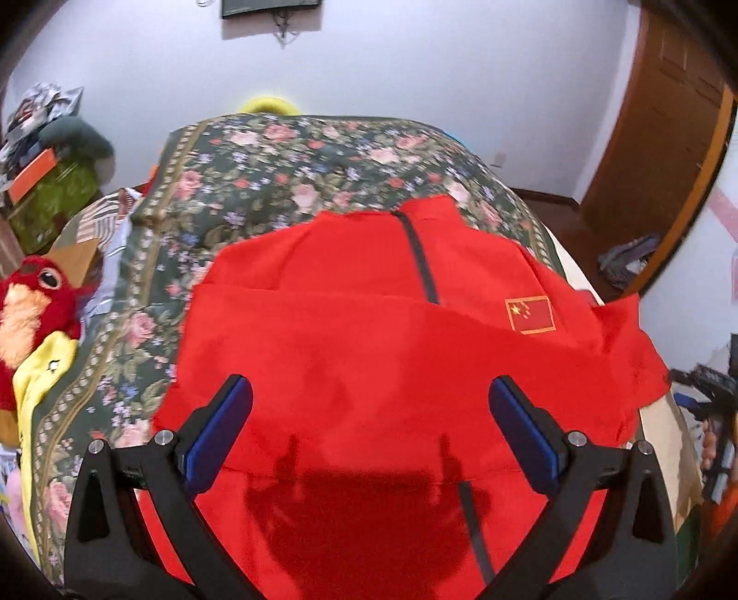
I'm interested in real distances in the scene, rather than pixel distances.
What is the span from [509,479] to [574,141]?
6.822 feet

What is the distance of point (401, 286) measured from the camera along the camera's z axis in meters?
0.255

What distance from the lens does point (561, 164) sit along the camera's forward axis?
4.745 feet

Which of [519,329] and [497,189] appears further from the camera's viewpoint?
[497,189]

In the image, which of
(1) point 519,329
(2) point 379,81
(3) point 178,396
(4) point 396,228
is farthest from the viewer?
(2) point 379,81

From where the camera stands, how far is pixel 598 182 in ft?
4.549

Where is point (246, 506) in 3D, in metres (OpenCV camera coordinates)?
(-0.092, 0.155, 0.155)

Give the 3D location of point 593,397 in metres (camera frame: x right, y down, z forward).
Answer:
(0.207, 0.091, 0.189)

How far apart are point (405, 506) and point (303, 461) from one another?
0.258 feet

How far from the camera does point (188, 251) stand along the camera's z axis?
0.339m

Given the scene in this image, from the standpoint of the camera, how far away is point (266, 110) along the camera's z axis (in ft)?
3.133

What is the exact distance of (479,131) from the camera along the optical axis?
1.235 m

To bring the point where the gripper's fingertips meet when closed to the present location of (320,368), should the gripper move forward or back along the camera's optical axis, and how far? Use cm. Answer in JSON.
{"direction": "forward", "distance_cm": 8.1}

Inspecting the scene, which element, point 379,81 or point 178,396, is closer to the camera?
point 178,396

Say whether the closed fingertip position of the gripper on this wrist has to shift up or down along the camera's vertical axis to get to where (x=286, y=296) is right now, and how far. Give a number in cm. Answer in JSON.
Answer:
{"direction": "up", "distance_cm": 3.7}

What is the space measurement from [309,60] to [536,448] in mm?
1315

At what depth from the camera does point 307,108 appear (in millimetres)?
1018

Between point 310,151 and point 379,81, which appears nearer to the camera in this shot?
point 310,151

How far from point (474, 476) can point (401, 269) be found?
0.630 ft

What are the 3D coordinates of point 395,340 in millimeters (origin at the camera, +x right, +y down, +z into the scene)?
(21, 33, 223)

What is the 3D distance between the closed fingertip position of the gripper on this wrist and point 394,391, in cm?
8.0

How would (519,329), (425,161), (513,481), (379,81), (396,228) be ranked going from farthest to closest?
1. (379,81)
2. (425,161)
3. (396,228)
4. (519,329)
5. (513,481)

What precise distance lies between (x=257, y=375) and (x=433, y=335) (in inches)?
5.83

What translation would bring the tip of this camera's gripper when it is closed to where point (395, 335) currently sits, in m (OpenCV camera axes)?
(0.022, -0.006, 0.095)

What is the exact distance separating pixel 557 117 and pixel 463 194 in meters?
1.558

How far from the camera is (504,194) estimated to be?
468 millimetres

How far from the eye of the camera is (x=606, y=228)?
1.390m
